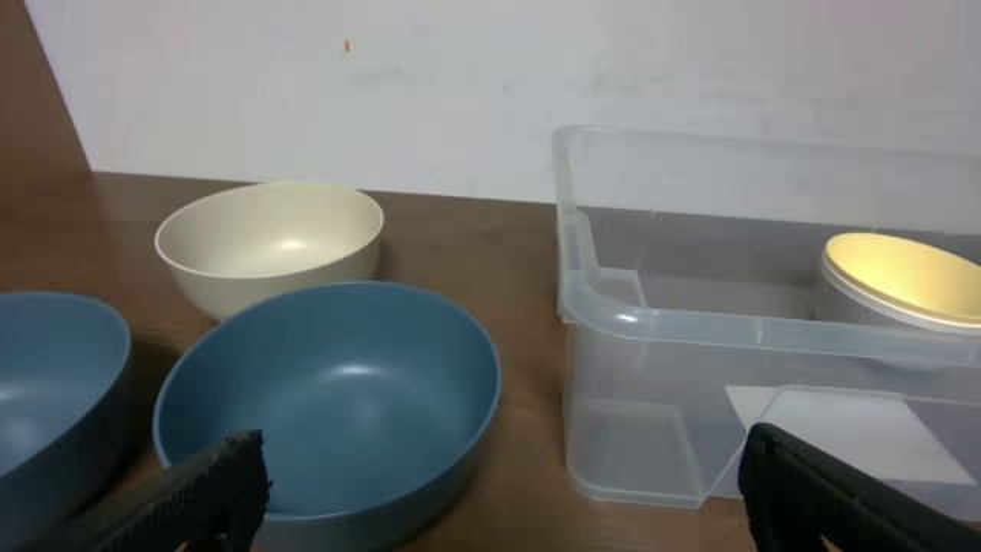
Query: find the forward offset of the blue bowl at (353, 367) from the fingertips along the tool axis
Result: Around 0.205 m
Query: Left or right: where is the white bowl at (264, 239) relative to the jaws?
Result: Left
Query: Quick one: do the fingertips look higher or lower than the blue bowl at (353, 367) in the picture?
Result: Lower
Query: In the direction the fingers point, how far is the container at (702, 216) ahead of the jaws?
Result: Around 0.328 m
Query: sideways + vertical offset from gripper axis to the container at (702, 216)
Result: 0.176 m to the right and 0.066 m down
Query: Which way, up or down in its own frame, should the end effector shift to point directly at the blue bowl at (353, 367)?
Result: Down
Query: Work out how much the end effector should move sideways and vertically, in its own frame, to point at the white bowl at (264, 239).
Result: 0.211 m to the left and 0.098 m down
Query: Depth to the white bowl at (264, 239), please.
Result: Around 0.456 m
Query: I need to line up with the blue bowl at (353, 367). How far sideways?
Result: 0.094 m to the left
